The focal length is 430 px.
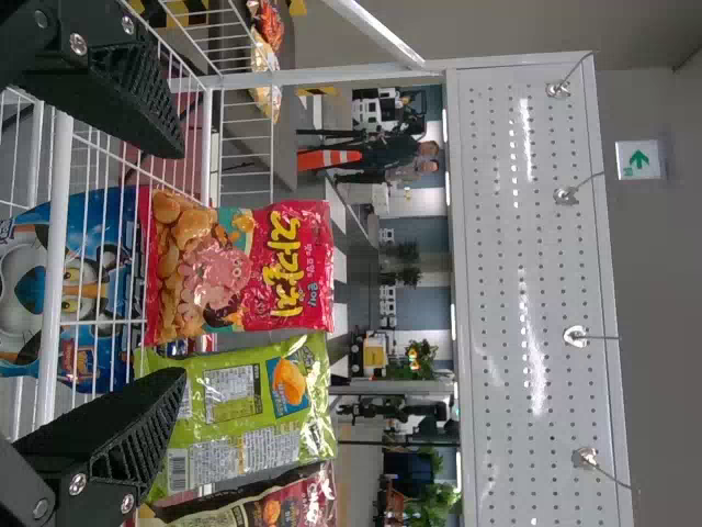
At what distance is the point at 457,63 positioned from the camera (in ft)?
1.899

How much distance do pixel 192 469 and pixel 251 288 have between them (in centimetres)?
20.2

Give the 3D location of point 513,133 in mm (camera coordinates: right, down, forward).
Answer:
(205, -166, 559)

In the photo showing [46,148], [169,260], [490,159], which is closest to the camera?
[169,260]

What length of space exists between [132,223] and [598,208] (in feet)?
1.896

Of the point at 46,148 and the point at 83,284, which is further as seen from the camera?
the point at 46,148

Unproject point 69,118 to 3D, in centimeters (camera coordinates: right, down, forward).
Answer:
(-24.4, -12.2, 36.4)

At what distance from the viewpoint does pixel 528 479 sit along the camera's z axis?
1.655ft

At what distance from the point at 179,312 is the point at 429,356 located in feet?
25.232

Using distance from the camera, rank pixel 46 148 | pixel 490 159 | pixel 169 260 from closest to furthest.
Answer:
pixel 169 260, pixel 490 159, pixel 46 148

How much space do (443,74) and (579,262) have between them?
1.013 ft

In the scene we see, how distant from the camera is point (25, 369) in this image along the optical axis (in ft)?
1.677

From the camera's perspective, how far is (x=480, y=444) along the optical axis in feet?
1.697

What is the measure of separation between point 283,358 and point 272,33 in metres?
1.190

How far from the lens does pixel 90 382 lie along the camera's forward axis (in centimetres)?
51.5

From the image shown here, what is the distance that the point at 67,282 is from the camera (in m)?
0.518

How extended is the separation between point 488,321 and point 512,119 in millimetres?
265

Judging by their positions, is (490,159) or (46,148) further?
(46,148)

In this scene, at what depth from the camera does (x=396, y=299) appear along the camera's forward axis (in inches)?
315.23

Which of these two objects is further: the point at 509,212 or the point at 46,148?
the point at 46,148

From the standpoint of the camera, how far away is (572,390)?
51.4 centimetres

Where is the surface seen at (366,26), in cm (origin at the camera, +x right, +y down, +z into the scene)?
(1.3, -27.1, 49.7)

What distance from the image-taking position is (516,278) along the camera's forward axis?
1.770ft
